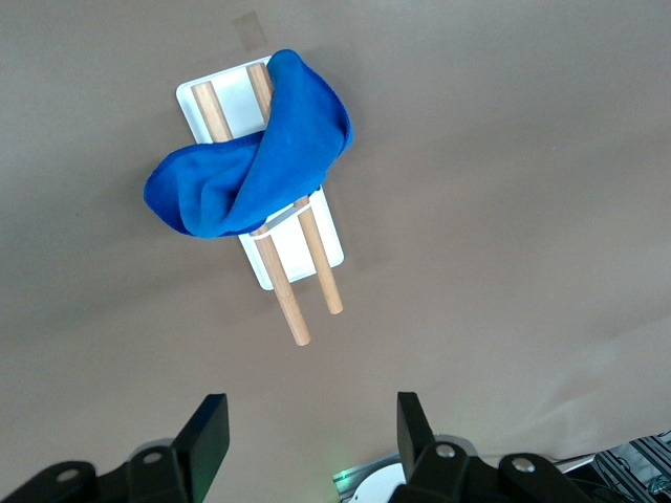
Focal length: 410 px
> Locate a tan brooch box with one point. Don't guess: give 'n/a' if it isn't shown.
n/a
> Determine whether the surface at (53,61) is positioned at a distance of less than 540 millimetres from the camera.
Yep
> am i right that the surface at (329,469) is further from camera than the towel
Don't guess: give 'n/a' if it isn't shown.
Yep
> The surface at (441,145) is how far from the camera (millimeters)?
476 millimetres
